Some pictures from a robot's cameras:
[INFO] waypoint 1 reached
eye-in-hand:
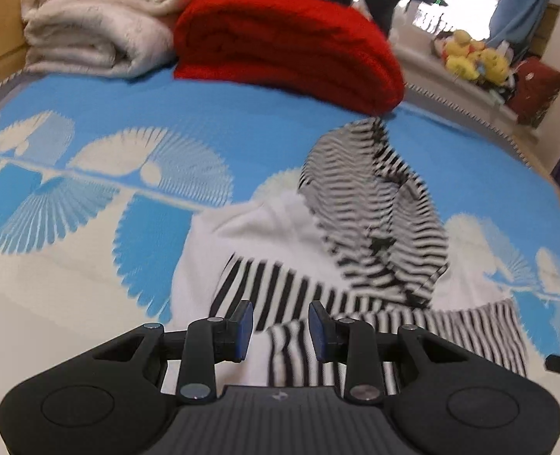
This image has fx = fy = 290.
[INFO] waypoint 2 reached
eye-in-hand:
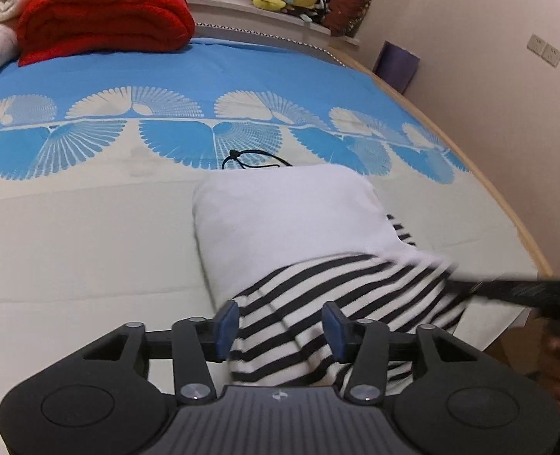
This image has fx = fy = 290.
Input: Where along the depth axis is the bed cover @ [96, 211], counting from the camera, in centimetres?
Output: 28.1 cm
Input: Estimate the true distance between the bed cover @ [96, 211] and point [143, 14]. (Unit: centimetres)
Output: 65.5 cm
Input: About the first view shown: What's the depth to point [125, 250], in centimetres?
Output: 28.4 cm
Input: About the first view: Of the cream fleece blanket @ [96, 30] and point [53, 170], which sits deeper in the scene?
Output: the cream fleece blanket @ [96, 30]
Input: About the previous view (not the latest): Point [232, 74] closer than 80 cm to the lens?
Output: yes
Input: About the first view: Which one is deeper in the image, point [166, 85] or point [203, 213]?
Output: point [166, 85]
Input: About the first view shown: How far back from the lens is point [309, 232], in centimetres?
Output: 33.9 cm
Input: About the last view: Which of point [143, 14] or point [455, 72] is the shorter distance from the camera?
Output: point [143, 14]
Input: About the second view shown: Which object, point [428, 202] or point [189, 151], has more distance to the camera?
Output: point [428, 202]
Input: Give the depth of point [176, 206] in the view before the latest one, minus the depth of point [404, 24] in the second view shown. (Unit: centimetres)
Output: -85.0 cm
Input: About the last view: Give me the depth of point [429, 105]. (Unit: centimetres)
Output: 120.0 cm
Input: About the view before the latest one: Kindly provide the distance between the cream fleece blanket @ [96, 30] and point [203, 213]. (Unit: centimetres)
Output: 60.0 cm
